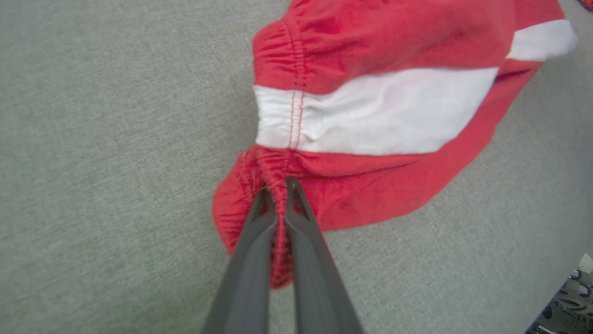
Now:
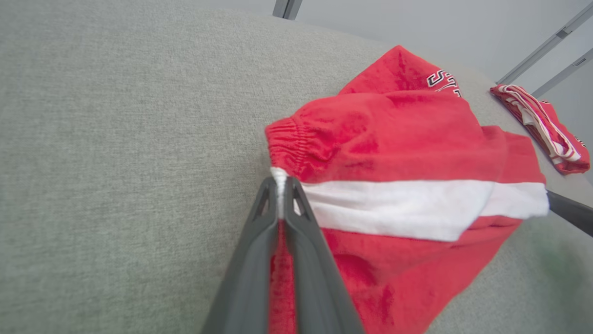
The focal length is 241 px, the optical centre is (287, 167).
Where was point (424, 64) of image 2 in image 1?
out of view
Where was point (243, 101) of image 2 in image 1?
[195, 22]
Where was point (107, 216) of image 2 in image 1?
[98, 184]
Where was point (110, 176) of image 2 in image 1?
[85, 146]
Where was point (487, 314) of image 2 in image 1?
[498, 180]
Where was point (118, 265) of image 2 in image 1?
[125, 223]
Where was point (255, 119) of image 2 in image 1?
[213, 40]
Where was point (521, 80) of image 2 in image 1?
out of view
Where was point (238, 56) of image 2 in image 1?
out of view
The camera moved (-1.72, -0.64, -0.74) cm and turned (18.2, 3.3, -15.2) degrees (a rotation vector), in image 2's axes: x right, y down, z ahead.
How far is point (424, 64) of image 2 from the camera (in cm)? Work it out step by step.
Match in image 1: out of view, so can't triangulate
Estimated depth: about 20.8 cm
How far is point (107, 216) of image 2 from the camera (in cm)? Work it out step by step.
Match in image 1: (98, 184)
Lens distortion: small
Without the rotation = (98, 184) rotated by (-18.2, -3.3, 15.2) degrees = (58, 208)
Parallax in x = 58 - 107 = -49 px
Pixels from centre = 58 - 287 = -229 px
Depth = (focal length * move right - pixels from centre * move ahead) / parallax = (241 * (-1.72) - (-229) * (-0.74)) / (-49) = (-414.52 - 169.46) / (-49) = -583.98 / (-49) = 11.9 cm
